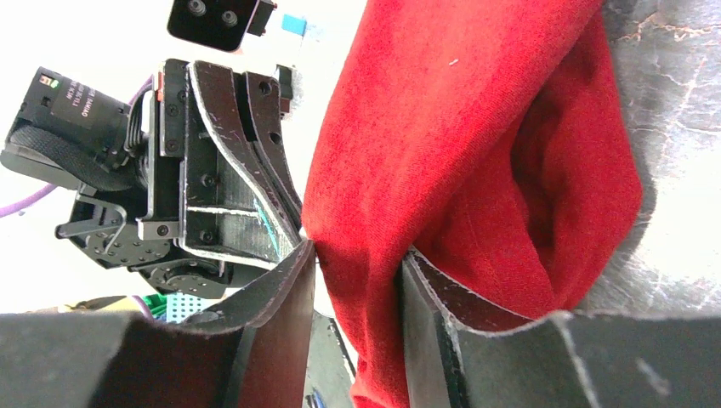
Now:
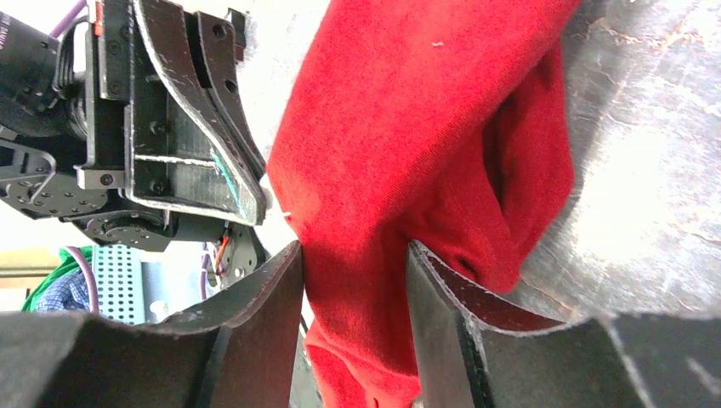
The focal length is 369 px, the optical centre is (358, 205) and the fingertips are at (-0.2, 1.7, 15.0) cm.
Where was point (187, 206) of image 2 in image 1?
[232, 256]
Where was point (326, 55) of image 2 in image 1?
[351, 96]
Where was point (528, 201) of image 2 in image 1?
[582, 220]
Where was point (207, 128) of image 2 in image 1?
[250, 180]
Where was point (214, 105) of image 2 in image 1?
[259, 157]
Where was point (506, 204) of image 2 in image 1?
[556, 225]
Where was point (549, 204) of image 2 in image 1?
[611, 225]
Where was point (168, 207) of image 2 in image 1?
[215, 256]
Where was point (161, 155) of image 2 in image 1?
[210, 207]
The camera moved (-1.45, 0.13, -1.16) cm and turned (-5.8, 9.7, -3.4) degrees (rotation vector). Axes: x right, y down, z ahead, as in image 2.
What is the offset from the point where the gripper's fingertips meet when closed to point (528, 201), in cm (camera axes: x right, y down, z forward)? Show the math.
In image 1: (582, 220)
Lens distortion: small
Without the rotation = (582, 220) rotated by (5.8, -9.7, 3.4) degrees = (504, 193)
Disparity in x = 504 - 528 = -24 px
Pixels from centre = 504 - 358 = 146 px
Depth = (focal length · move right - pixels from centre · move ahead) / disparity = (369 · (-1.45) - 146 · (-1.16)) / (-24) = (-535.05 - (-169.36)) / (-24) = -365.69 / (-24) = 15.2 cm
Right of the camera = (x - centre x) · depth / focal length = (528 - 358) · 15.2 / 369 = 7.0 cm
Down from the camera = (y - centre y) · depth / focal length = (201 - 205) · 15.2 / 369 = -0.2 cm
Offset = (right, down, depth) - fingertips = (7.0, -0.2, 15.2) - (-0.2, 1.7, 15.0) = (7.2, -1.9, 0.2) cm
Between the fingers? no
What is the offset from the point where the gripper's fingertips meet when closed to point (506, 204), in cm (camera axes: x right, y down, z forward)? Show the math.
In image 1: (556, 225)
Lens distortion: small
Without the rotation = (556, 225) rotated by (5.8, -9.7, 3.4) degrees = (481, 197)
Disparity in x = 481 - 506 = -25 px
Pixels from centre = 481 - 358 = 123 px
Depth = (focal length · move right - pixels from centre · move ahead) / disparity = (369 · (-1.45) - 123 · (-1.16)) / (-25) = (-535.05 - (-142.68)) / (-25) = -392.37 / (-25) = 15.7 cm
Right of the camera = (x - centre x) · depth / focal length = (506 - 358) · 15.7 / 369 = 6.3 cm
Down from the camera = (y - centre y) · depth / focal length = (204 - 205) · 15.7 / 369 = 0.0 cm
Offset = (right, down, depth) - fingertips = (6.3, 0.0, 15.7) - (-0.2, 1.7, 15.0) = (6.5, -1.7, 0.7) cm
Between the fingers? no
